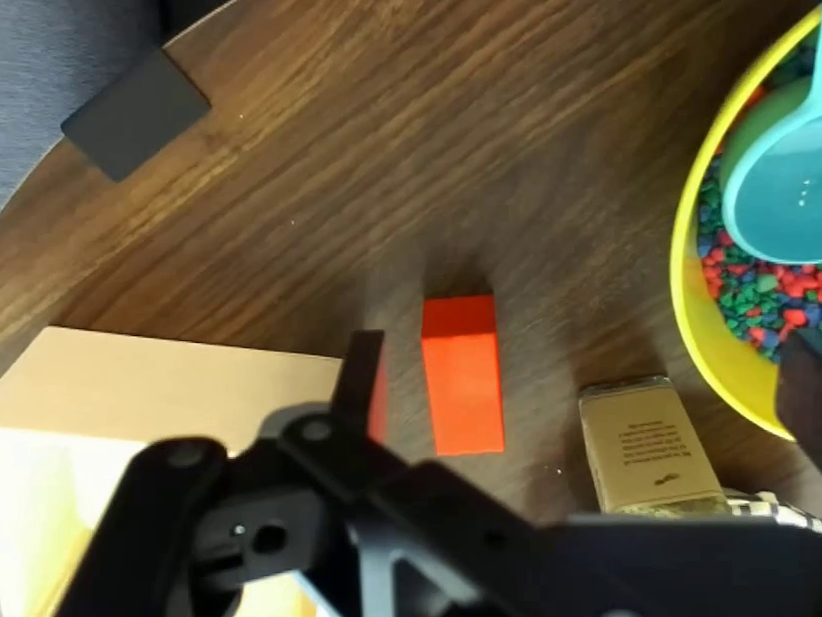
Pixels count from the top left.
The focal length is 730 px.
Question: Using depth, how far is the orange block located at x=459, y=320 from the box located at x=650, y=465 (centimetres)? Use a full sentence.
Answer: The estimated distance from the box located at x=650, y=465 to the orange block located at x=459, y=320 is 9 centimetres.

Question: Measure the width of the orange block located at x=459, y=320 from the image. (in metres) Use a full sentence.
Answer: The true width of the orange block located at x=459, y=320 is 0.03 metres.

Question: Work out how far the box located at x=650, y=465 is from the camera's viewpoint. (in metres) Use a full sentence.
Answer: The range from the camera to the box located at x=650, y=465 is 0.28 metres.

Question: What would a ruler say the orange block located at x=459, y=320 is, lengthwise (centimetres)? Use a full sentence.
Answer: Taking its longest dimension, the orange block located at x=459, y=320 measures about 6 centimetres.

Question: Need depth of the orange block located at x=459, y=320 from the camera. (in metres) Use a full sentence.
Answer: From where the picture was taken, the orange block located at x=459, y=320 is about 0.28 metres away.

